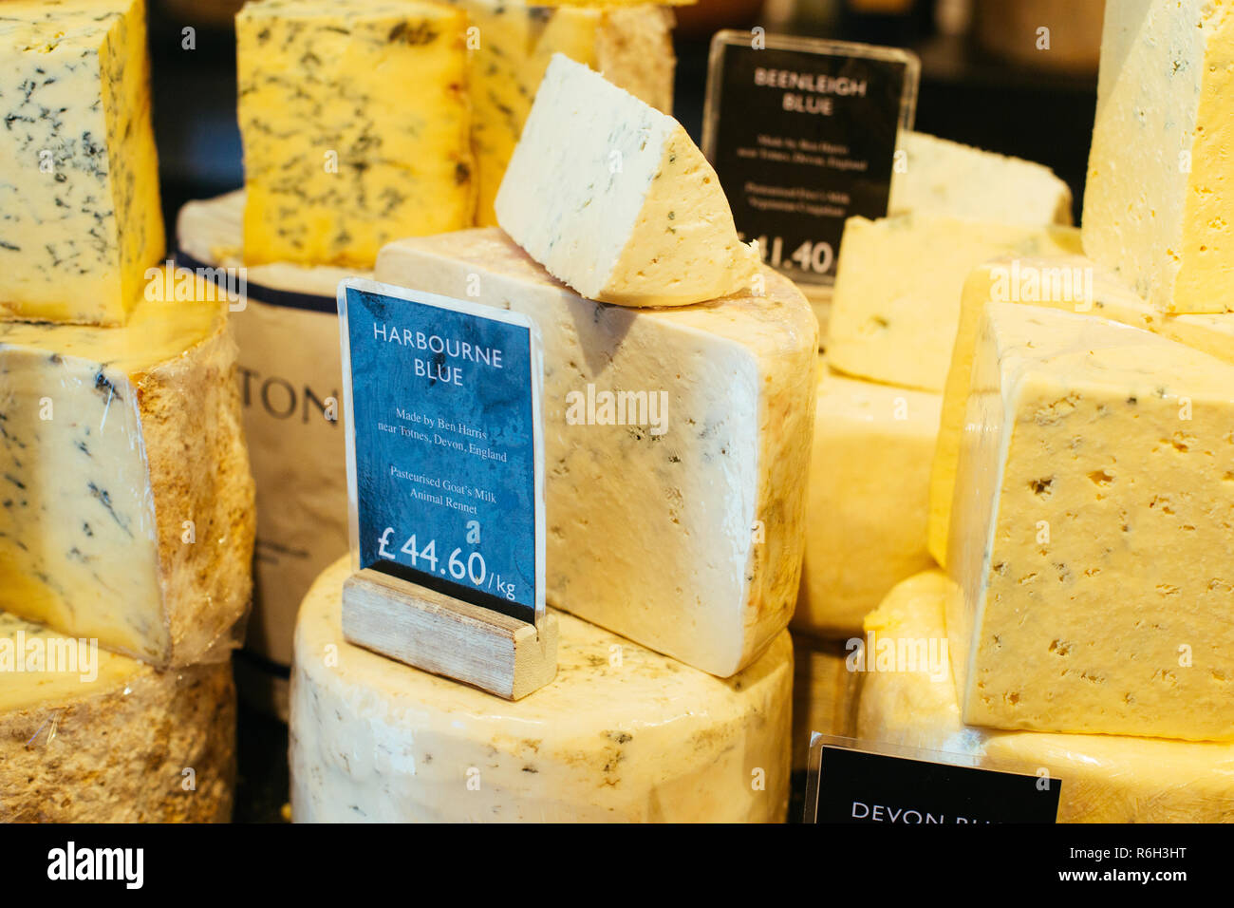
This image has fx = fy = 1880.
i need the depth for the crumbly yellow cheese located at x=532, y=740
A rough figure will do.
27in
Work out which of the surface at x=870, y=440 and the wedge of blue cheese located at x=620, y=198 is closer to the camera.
The wedge of blue cheese located at x=620, y=198
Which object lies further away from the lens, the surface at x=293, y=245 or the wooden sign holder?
The surface at x=293, y=245
